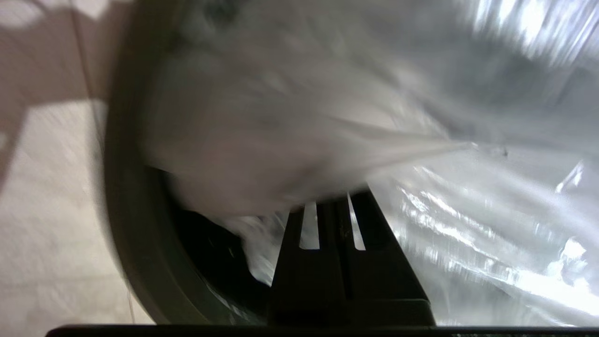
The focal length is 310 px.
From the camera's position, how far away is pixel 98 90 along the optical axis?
0.329m

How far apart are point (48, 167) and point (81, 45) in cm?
14.8

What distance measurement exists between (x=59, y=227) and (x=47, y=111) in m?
0.153

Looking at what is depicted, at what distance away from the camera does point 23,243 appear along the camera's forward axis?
15.15 inches

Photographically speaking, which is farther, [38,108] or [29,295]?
[29,295]

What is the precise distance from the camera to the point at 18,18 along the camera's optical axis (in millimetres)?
286

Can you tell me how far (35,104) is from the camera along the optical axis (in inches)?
12.60

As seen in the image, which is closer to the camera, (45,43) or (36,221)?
(45,43)

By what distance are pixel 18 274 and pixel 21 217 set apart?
94 mm

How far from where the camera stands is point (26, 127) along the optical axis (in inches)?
12.90

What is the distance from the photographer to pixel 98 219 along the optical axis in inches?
15.52

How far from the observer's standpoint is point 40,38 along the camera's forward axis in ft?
0.976

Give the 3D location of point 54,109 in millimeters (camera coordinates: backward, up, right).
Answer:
(-326, 66, -262)

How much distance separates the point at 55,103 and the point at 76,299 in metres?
0.293

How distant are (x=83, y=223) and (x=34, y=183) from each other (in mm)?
72

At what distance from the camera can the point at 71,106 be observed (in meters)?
0.330

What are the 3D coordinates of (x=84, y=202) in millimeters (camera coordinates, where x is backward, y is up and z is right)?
(-380, -40, -266)

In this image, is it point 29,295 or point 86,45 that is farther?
point 29,295

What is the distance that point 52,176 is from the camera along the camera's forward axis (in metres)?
0.356

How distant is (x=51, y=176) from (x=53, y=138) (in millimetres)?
49

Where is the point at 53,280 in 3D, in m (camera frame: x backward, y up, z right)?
(-0.419, -0.151, -0.337)
